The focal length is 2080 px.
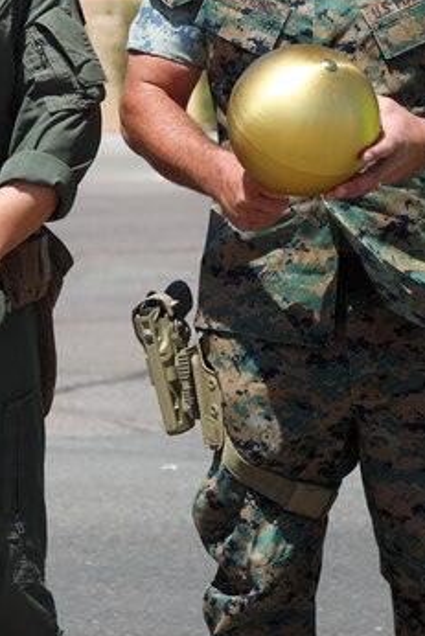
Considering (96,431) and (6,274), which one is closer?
(6,274)

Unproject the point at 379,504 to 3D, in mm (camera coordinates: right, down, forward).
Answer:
(307, 343, 3852)

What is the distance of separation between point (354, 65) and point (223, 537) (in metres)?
0.97

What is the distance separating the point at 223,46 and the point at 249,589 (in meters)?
1.00

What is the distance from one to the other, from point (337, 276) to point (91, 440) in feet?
15.0

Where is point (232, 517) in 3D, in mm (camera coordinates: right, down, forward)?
(37, 368, 3860)

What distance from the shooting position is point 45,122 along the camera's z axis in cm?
376

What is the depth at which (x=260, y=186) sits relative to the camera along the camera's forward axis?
348cm

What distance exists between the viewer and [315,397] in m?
3.79

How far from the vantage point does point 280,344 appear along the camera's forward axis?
3.81 m

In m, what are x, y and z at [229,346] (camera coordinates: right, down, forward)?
(0.03, 0.05, 3.86)

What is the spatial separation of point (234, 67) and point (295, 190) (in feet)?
1.72

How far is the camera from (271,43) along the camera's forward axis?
3.74 meters

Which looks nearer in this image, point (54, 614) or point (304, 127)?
point (304, 127)

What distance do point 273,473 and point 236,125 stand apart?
2.46 ft

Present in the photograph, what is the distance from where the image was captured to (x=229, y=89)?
12.6ft

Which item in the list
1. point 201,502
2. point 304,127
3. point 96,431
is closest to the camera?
point 304,127

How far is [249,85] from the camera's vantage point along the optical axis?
3.37 metres

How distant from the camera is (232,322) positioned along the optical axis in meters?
3.84

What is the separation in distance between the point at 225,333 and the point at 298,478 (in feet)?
0.98

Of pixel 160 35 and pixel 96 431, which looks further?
pixel 96 431

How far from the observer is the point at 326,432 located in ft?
12.5

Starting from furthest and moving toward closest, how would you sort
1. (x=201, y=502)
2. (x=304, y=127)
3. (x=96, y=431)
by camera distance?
(x=96, y=431) → (x=201, y=502) → (x=304, y=127)
